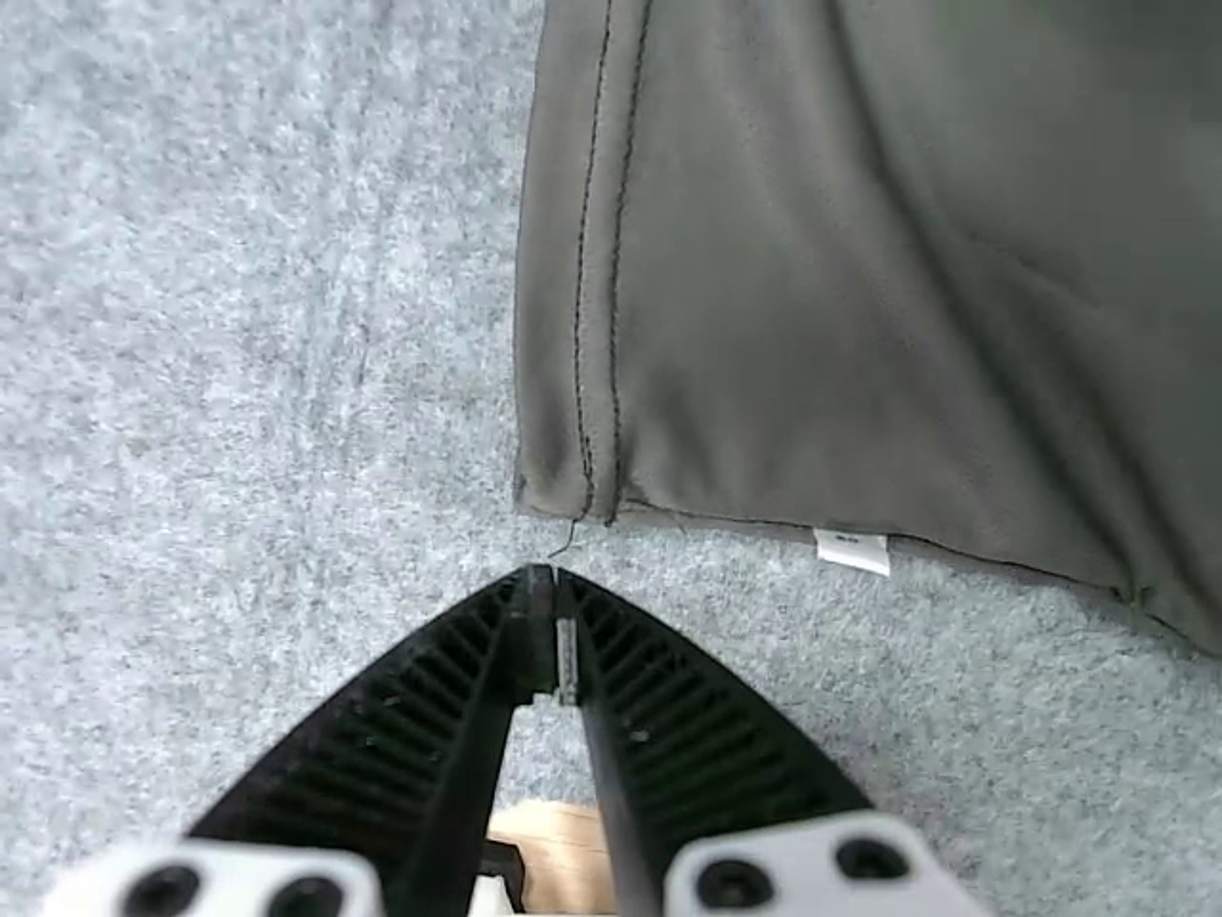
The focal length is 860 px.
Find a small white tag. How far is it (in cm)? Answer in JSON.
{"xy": [850, 554], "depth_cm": 19.3}
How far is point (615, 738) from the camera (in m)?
0.095
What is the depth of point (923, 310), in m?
0.176
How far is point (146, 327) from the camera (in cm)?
17.7
